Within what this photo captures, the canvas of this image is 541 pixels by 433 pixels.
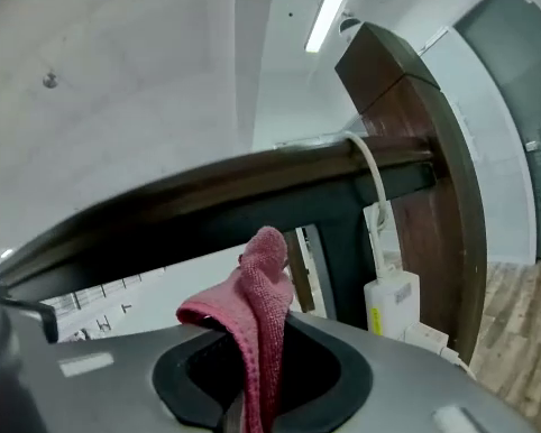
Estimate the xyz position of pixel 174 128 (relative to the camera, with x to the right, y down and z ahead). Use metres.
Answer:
(-1.853, -1.748, 2.873)

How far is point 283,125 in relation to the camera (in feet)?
8.700

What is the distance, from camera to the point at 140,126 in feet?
8.034

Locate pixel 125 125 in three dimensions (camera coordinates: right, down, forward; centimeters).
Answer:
(-253.6, -166.8, 225.2)

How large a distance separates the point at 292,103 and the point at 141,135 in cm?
287.5

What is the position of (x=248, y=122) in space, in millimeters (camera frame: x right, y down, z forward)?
(-230, -1002, 1691)

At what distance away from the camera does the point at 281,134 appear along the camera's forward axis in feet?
8.632

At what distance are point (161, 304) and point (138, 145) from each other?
3.285 meters

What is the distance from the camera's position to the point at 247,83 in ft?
3.756

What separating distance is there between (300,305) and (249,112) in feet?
6.203

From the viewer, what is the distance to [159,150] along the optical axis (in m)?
3.327

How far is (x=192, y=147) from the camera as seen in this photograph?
3.571 meters

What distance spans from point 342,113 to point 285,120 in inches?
39.34

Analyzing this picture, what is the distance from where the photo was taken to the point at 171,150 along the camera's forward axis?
3450 millimetres

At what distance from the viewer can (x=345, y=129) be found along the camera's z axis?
2681 millimetres

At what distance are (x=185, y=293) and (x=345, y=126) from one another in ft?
10.830

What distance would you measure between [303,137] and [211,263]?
239.9 centimetres

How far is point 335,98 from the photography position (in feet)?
8.453
